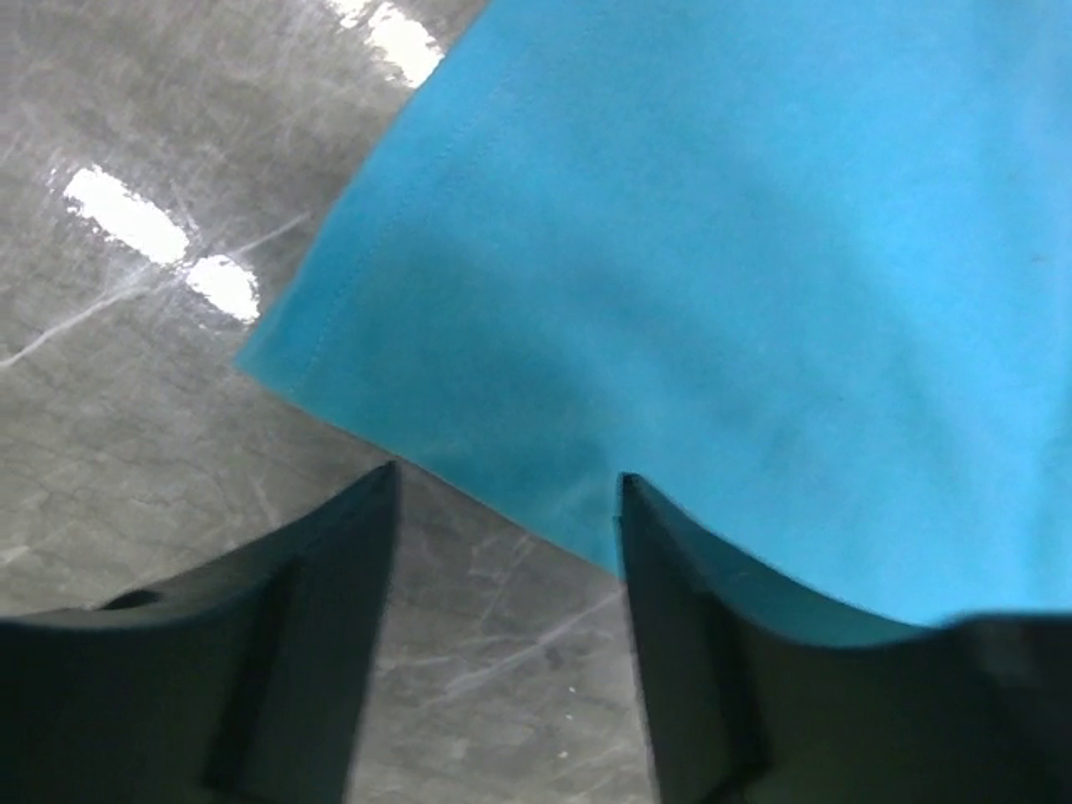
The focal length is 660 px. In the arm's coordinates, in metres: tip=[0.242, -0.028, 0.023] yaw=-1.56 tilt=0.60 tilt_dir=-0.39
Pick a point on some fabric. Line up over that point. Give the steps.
Fabric: at (734, 252)
Where the gripper would land: (494, 457)
Gap right in the picture ≈ 0.059 m
Gap up in the picture ≈ 0.050 m
Picture right, in the arm's axes = (cos(yaw), sin(yaw)) = (cos(-1.56), sin(-1.56)) = (0.011, -1.000)
Picture up, in the arm's axes = (-sin(yaw), cos(yaw)) = (1.000, 0.011)
Move = gap right * picture right + gap up * picture up = 0.059 * (0.011, -1.000) + 0.050 * (1.000, 0.011) = (0.051, -0.058) m
Goal = tip + move = (0.242, -0.028) + (0.051, -0.058) = (0.293, -0.086) m
Distance to move = sqrt(0.051^2 + (-0.058)^2) = 0.077 m
Lined up to begin with (within 0.02 m)? 0.077 >= 0.02, so no
